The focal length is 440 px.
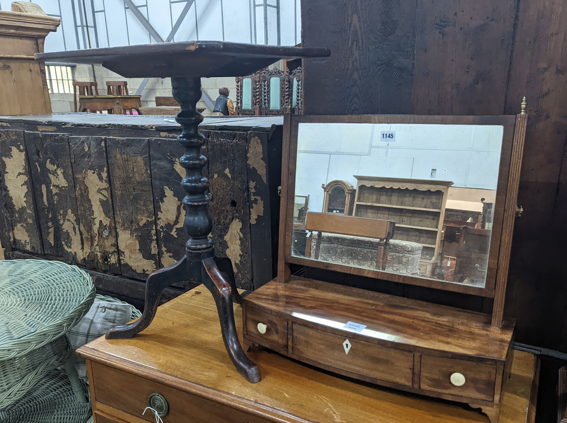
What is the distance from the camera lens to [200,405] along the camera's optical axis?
1037 millimetres

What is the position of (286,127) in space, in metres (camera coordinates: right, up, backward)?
(0.01, 0.22, -1.17)

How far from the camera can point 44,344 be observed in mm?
1304

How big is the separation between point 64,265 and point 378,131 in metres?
1.32

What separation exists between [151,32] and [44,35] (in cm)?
603

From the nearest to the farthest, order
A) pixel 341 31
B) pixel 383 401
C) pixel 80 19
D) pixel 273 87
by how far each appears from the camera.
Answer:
1. pixel 383 401
2. pixel 341 31
3. pixel 273 87
4. pixel 80 19

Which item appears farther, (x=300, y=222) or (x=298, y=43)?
(x=298, y=43)

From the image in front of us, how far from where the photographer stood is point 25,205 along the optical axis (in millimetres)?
2051

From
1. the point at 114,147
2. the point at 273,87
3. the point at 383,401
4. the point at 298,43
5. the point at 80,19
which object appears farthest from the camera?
the point at 80,19

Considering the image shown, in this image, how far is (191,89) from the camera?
3.47ft

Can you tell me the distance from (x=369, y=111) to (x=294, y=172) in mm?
258

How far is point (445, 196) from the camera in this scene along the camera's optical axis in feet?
3.28

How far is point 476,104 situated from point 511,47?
0.14m

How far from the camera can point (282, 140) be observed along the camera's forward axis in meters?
1.31

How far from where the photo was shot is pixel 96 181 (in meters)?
1.79

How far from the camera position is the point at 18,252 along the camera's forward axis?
218 cm

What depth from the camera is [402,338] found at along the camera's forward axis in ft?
2.98

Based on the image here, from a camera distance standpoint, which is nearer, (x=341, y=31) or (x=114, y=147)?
(x=341, y=31)

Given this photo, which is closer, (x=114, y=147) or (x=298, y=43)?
(x=114, y=147)

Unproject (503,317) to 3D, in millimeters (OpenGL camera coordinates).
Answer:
(503, -243, -1009)

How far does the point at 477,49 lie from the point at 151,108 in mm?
4850

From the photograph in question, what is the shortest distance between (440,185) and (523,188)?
0.23 m

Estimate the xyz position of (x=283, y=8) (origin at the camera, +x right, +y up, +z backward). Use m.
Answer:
(0.00, 3.15, -6.86)
